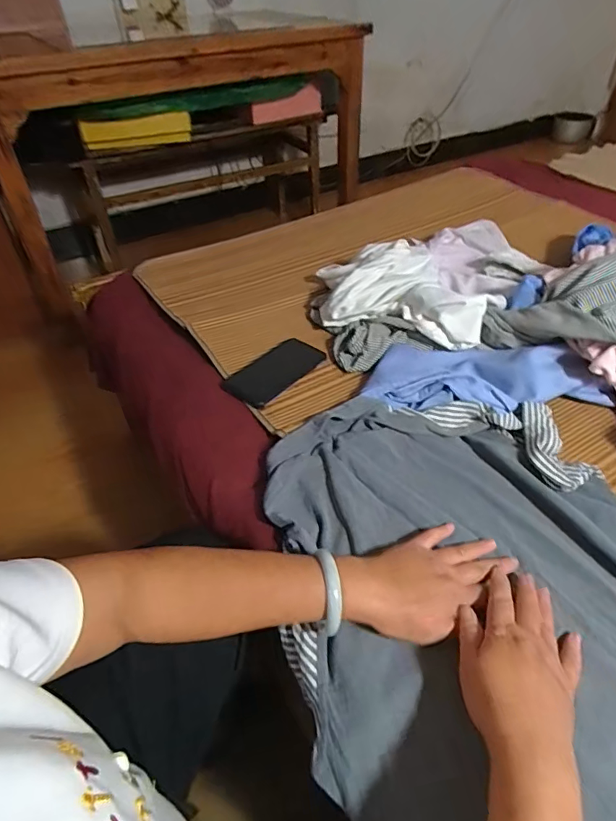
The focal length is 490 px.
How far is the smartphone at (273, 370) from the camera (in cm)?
75.4
